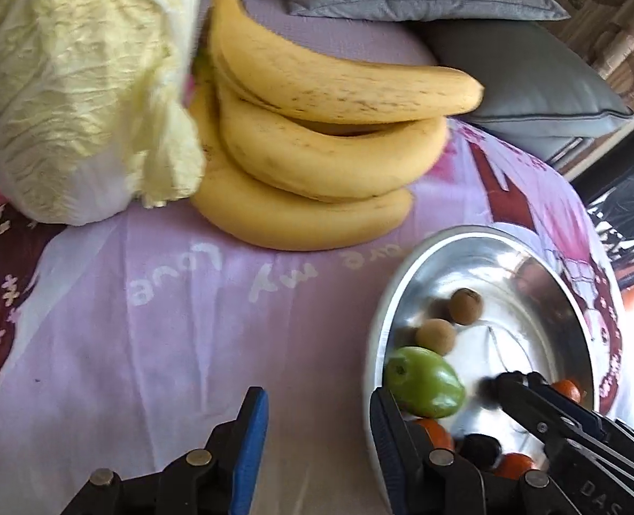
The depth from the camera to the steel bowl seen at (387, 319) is 0.16 m.
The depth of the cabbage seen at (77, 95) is 0.08 m.
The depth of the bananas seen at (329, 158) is 0.17 m.
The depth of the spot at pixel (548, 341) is 0.23 m.
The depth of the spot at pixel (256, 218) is 0.18 m.
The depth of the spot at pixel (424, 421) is 0.15 m.
